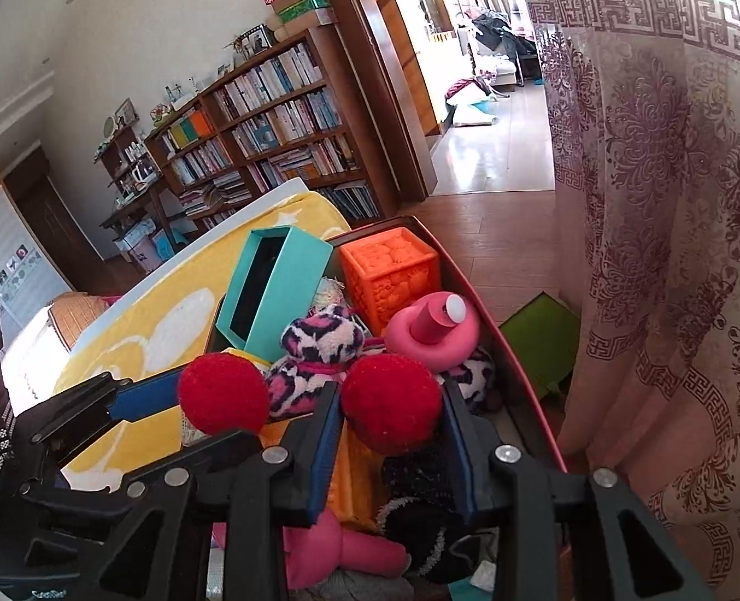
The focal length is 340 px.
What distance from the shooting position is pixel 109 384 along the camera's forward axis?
0.14 m

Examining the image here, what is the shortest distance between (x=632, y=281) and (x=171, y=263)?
85.2cm

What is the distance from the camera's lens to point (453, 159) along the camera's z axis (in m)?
2.19

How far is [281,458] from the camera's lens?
76 mm

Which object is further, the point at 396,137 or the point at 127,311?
the point at 396,137

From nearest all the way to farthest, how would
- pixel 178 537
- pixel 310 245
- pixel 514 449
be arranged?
pixel 178 537 < pixel 514 449 < pixel 310 245

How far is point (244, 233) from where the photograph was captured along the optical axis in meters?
0.54

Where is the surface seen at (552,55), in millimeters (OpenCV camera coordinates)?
(369, -515, 480)

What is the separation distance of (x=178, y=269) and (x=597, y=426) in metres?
0.86

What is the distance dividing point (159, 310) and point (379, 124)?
56.92 inches

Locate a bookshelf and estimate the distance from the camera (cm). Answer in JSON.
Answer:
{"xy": [264, 123], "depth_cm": 157.6}

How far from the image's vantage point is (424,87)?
228.2cm

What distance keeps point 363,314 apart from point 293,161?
173.0cm

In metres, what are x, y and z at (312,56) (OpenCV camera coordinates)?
(-0.278, -1.109, 1.213)

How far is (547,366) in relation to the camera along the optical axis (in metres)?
0.81

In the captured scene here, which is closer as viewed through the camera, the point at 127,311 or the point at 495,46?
the point at 127,311

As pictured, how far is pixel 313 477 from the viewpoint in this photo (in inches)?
2.87

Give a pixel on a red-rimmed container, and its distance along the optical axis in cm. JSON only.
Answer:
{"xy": [510, 364], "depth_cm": 13.0}

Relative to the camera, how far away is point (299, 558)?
0.08 metres
